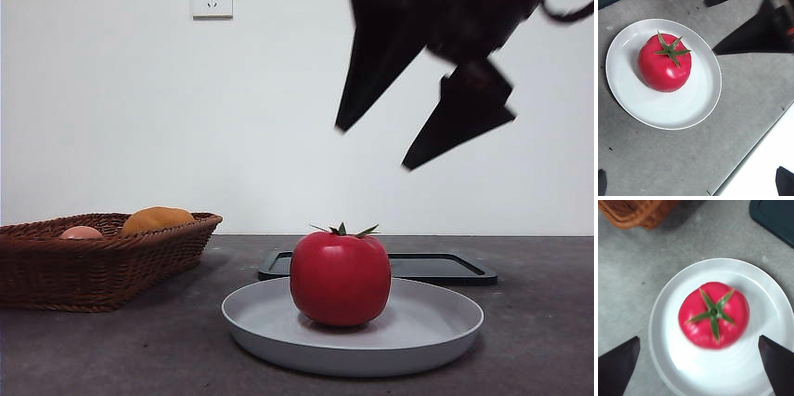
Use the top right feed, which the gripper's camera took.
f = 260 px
Edge to edge, how wide is the tomato at 664,62? (in mm) A rough figure will do.
78 mm
What does the plate at 694,110 measure across? (in mm) A rough figure will do.
189 mm
Give me the direct distance from the plate at 694,110 to the tomato at 664,62. (in mm) A rough figure will do.
98 mm
which one is more distant the plate at 694,110 or the tomato at 664,62
the plate
